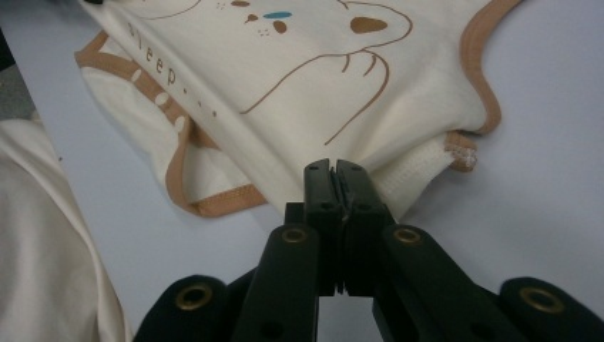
The depth at pixel (282, 238) is 7.1 centimetres.
Along the camera's viewing axis, the brown hem at (171, 114) is 16.9 centimetres out.
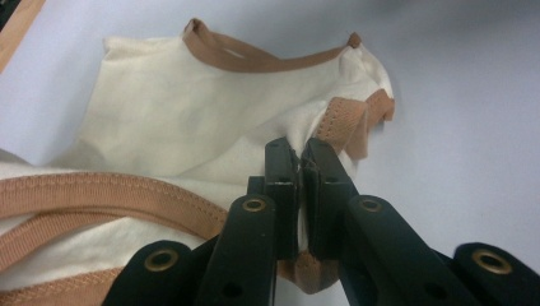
The depth at the cream bag at (191, 120) is 20.4 centimetres.
Along the camera's viewing axis, pixel (403, 60) is 17.7 centimetres out.
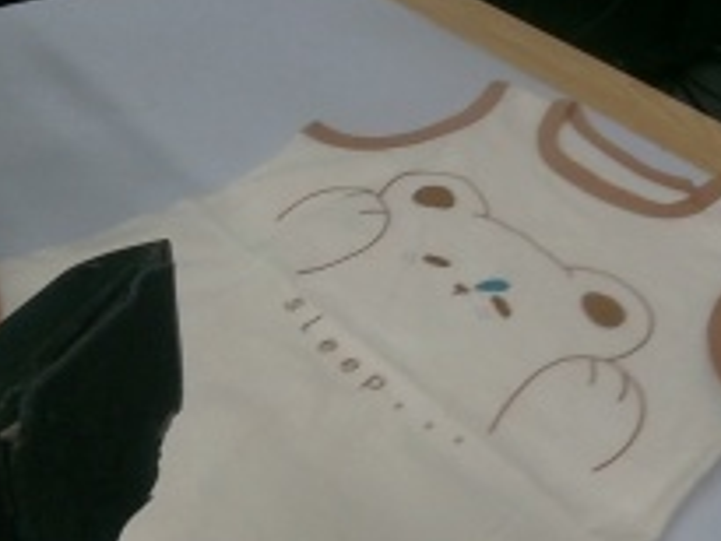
The depth at the bodysuit at (434, 402) is 31.4 centimetres.
Along the camera's viewing axis, pixel (712, 216) is 40.8 centimetres out.
